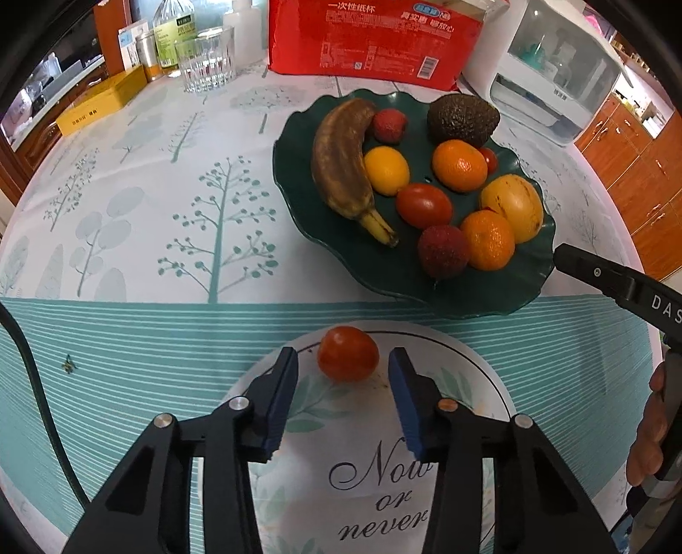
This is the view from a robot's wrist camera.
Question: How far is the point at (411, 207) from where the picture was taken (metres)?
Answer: 0.151 metres.

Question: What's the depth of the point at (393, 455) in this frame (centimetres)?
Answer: 12.0 centimetres.

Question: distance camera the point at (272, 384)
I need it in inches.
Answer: 3.4 inches.

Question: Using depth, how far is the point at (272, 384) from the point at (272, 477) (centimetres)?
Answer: 7.0 centimetres.

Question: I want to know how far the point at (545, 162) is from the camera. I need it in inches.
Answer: 10.6 inches.

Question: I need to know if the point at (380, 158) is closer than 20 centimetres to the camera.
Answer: Yes.

